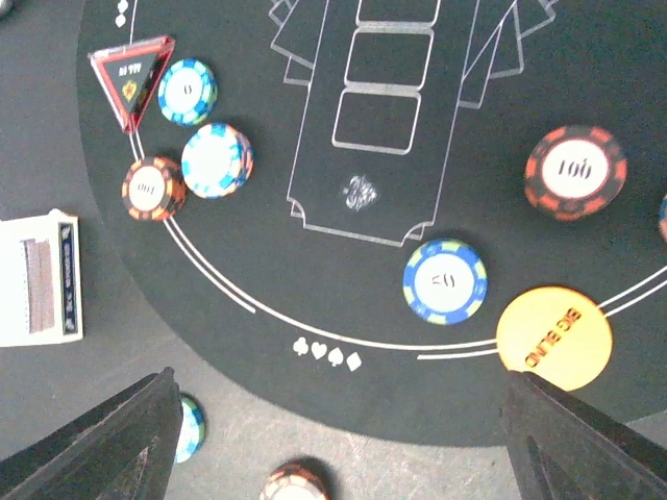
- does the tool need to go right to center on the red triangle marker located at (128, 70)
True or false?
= false
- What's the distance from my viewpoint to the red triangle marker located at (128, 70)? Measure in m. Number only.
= 0.281
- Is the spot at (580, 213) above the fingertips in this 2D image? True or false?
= true
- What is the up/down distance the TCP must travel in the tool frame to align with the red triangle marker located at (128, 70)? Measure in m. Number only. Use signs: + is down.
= -0.062
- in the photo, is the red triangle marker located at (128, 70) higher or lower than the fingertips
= higher
